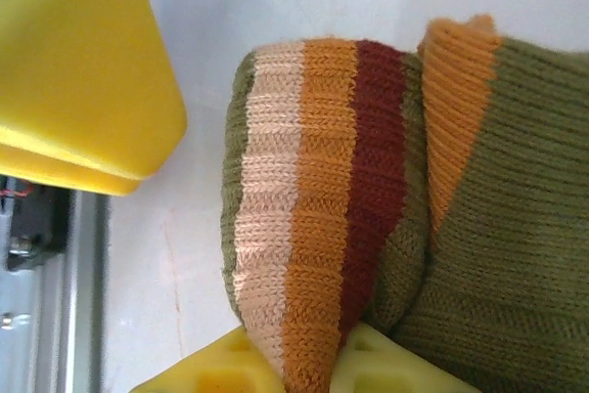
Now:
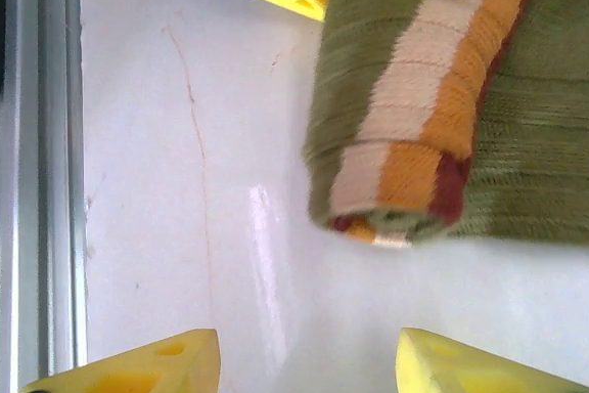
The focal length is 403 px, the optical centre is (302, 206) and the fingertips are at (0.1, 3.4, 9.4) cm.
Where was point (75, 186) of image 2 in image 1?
[101, 383]
